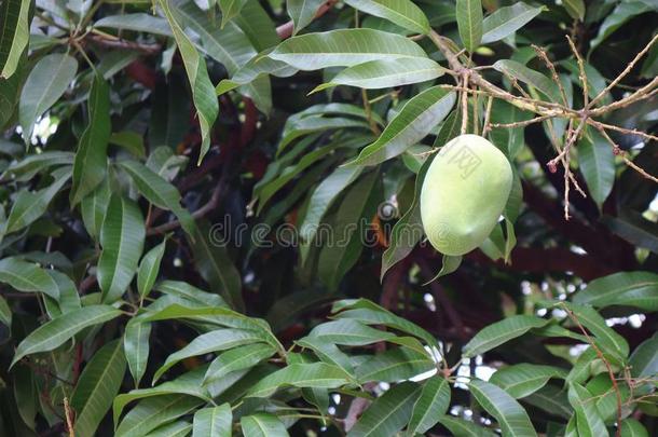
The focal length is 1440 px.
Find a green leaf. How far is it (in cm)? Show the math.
Pixel: (344, 49)
Edges: (270, 53), (419, 45)
Size in the image = sqrt((419 - 270)^2 + (53 - 45)^2) = 149 px
Real size: about 14.2 cm
Distance from the camera = focal length * real size / size in the image = 1440 * 14.2 / 149 = 137.2 cm
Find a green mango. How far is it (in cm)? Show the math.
Pixel: (464, 194)
Edges: (444, 254), (482, 138)
Size in the image = sqrt((482 - 444)^2 + (254 - 138)^2) = 122 px
Real size: about 10.4 cm
Distance from the camera = focal length * real size / size in the image = 1440 * 10.4 / 122 = 122.8 cm
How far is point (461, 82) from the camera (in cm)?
133.4
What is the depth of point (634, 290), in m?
1.617
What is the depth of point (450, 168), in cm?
124.0
